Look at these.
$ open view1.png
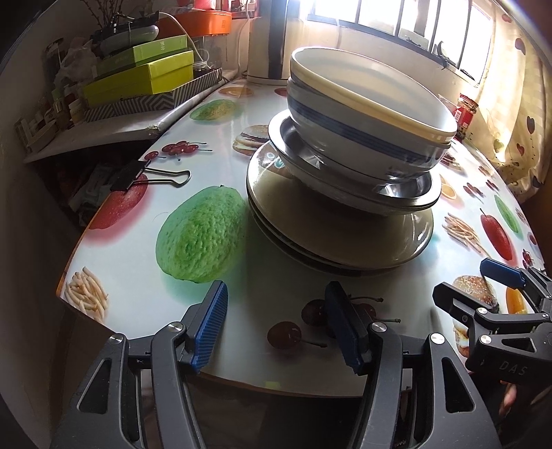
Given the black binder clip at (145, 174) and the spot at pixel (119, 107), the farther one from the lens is the spot at pixel (119, 107).
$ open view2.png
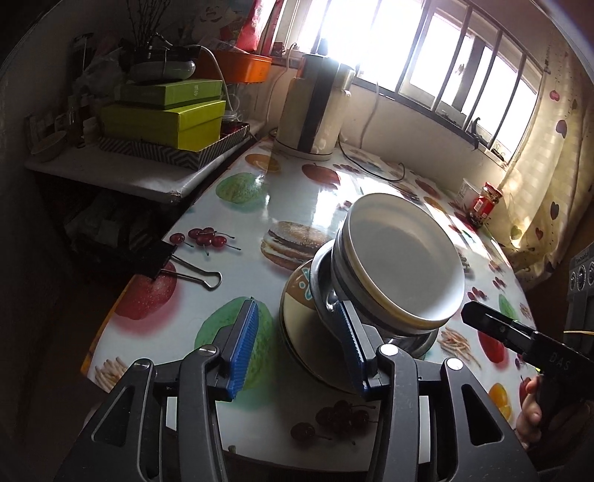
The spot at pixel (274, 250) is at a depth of 26.8 cm.
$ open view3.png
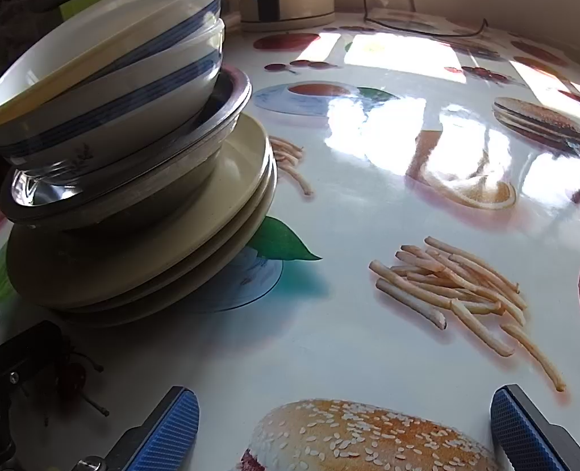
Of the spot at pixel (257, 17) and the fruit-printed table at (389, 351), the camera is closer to the fruit-printed table at (389, 351).
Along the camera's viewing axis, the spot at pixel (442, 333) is 11.7 cm out.
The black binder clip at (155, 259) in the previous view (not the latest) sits 21.4 cm from the camera.
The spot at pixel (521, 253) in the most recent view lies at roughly 13.7 cm from the camera.
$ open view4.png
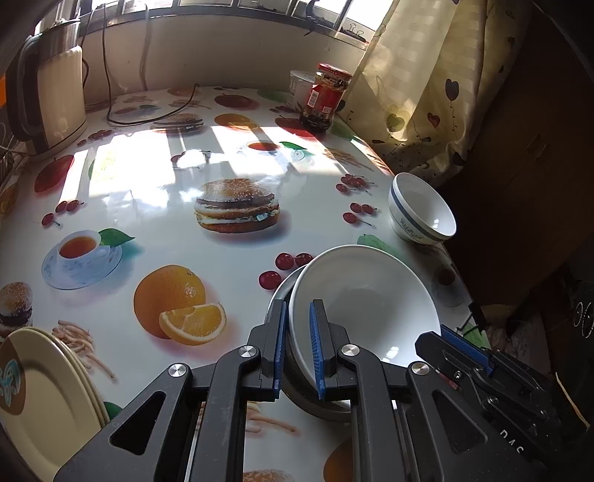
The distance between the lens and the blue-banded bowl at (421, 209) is 29.9 cm.
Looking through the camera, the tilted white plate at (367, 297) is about 16.0 cm away.
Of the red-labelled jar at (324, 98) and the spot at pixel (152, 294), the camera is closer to the spot at pixel (152, 294).
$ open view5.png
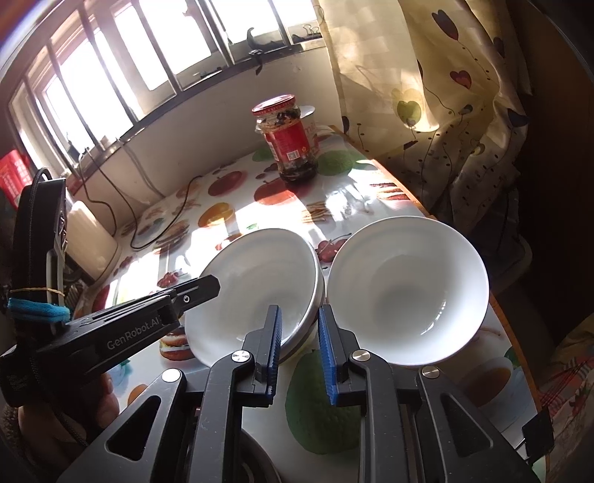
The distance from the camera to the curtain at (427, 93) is 29.4 cm.
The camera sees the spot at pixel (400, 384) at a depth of 6.4 cm.
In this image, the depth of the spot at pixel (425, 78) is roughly 28.6 cm.
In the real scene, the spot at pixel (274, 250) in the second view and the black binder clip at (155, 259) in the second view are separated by 13.9 cm, point to point.
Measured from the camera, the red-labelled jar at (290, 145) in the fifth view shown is 30.3 cm away.
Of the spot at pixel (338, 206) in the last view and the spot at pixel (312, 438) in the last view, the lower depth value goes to the spot at pixel (312, 438) in the last view.
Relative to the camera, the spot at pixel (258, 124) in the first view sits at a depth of 25.7 cm.
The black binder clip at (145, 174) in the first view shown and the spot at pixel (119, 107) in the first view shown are 30.2 cm apart.
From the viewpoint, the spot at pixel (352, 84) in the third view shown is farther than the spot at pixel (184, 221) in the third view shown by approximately 14.3 cm.
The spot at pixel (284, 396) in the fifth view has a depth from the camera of 16.2 cm.
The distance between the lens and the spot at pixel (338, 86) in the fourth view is 32.7 cm.
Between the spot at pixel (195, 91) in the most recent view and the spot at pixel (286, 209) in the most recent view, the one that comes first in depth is the spot at pixel (286, 209) in the most recent view.
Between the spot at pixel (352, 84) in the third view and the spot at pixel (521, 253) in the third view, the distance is 19.9 cm.
